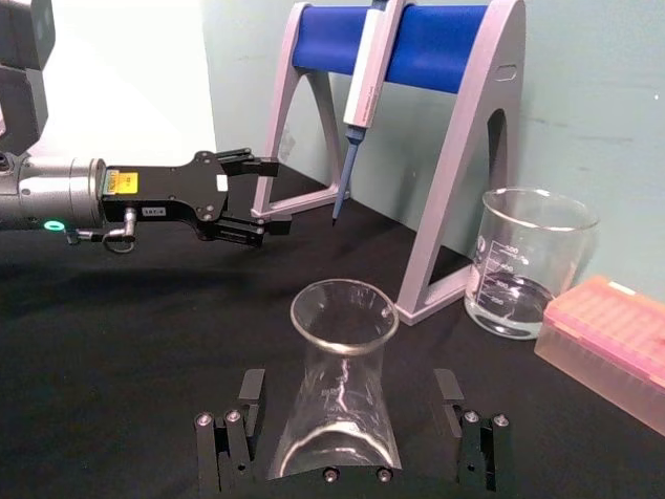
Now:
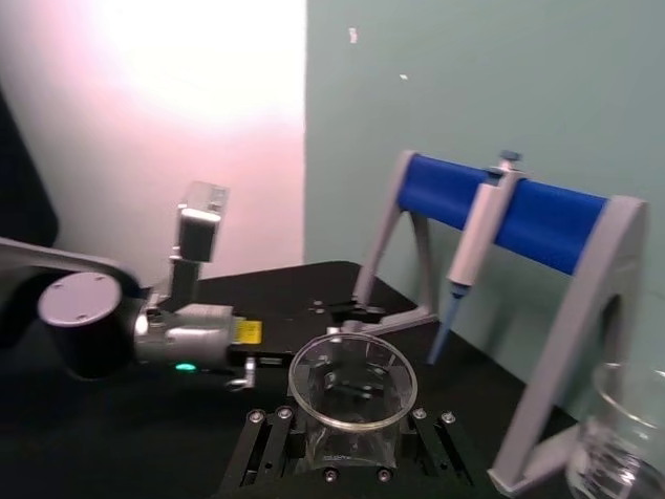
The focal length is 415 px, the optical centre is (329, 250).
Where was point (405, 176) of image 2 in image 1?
[298, 31]
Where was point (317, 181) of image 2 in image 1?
[220, 76]
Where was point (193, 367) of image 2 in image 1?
[63, 225]
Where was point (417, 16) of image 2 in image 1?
out of view
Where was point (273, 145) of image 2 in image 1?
[165, 35]
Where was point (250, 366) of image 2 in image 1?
[128, 216]
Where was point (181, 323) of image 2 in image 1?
[37, 172]
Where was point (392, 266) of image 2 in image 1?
[303, 152]
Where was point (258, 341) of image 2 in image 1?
[135, 190]
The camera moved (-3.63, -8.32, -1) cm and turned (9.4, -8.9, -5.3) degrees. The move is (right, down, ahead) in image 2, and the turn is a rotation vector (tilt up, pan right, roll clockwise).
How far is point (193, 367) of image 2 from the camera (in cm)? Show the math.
Same point in image 1: (63, 225)
Lens distortion: small
Without the rotation = (63, 225) rotated by (-9.4, 8.9, 5.3) degrees = (147, 273)
Disparity in y = 273 - 367 = -94 px
Pixels from centre = 273 - 250 = 23 px
Depth = (focal length * move down - pixels from centre * move ahead) / disparity = (415 * (-8.32) - 23 * (-1)) / (-94) = (-3452.8 - (-23)) / (-94) = -3429.8 / (-94) = 36.5 cm
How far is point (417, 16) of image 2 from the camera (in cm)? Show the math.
Same point in image 1: out of view, so can't triangulate
Estimated depth ≈ 63.5 cm
